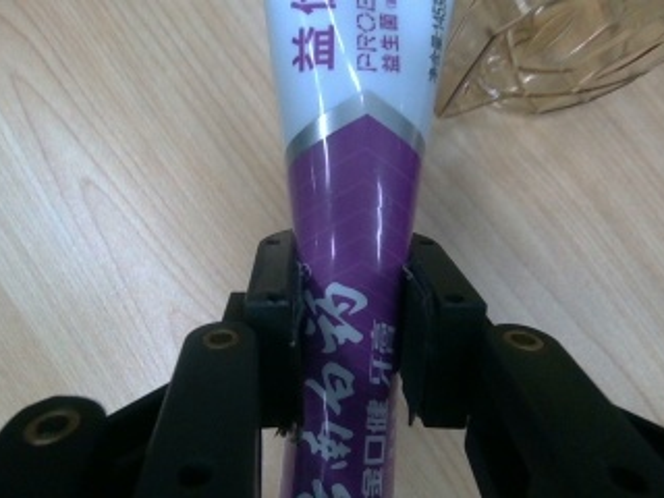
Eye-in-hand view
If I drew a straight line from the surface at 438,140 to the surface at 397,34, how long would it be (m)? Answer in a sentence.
The direct distance between the surface at 438,140 and the surface at 397,34 works out to 0.105m.
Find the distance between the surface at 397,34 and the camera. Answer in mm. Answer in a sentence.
The z-distance from the camera to the surface at 397,34 is 77mm.
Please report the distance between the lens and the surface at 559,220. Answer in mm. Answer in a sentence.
The surface at 559,220 is at a depth of 180mm.
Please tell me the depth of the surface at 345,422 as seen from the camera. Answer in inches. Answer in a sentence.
Measured from the camera, the surface at 345,422 is 3.4in away.
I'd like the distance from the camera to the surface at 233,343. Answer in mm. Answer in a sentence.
The surface at 233,343 sits 70mm from the camera.
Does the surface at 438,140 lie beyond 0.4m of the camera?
no
